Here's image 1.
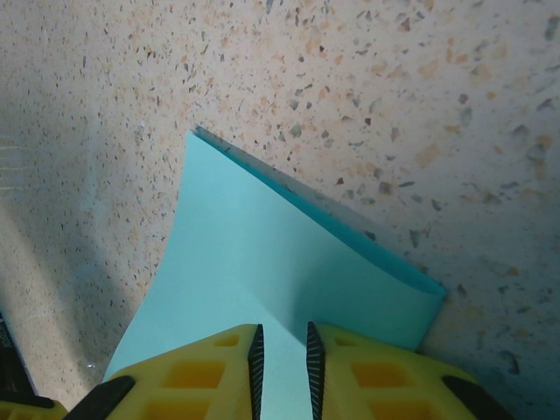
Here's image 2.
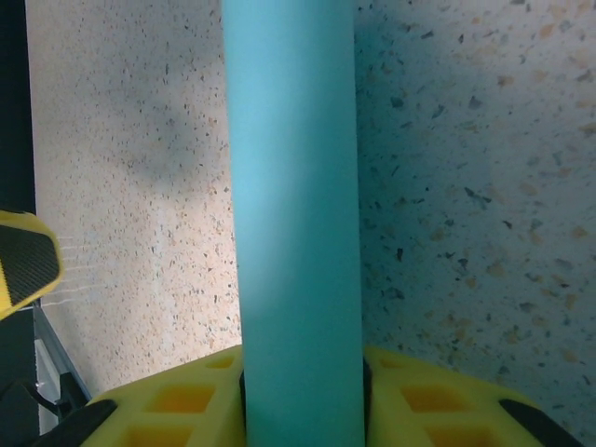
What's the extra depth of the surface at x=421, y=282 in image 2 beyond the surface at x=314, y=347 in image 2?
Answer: Around 1.5 inches deeper.
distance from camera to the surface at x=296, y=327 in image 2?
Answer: Roughly 2.4 inches from the viewpoint.
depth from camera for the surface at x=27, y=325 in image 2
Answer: Somewhere near 22.1 inches.
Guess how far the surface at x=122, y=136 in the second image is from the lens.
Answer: Roughly 9.8 inches from the viewpoint.
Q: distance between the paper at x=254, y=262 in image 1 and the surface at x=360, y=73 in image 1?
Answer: They're about 2.4 inches apart.
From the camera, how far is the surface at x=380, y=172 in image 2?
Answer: 4.2 inches or so.
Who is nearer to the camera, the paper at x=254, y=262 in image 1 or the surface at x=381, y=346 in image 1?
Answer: The surface at x=381, y=346 in image 1, it seems.
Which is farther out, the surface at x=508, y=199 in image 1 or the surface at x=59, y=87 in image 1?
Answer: Probably the surface at x=59, y=87 in image 1.
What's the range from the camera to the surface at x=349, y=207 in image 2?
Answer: I'd estimate 2.5 inches.
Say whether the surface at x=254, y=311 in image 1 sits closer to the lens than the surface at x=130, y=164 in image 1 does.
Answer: Yep.
